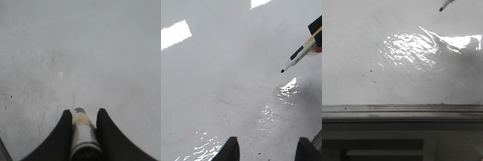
Prompt: how far the marker at pixel (301, 55) from gripper fingers
Response: 268 millimeters

Prompt: How much lateral travel brings the tool tip in line with the board at pixel (189, 80)?
Response: left 112 millimeters

Prompt: After going 100 millimeters forward, am I still short of the board at pixel (189, 80)? Yes or no?
Response: yes

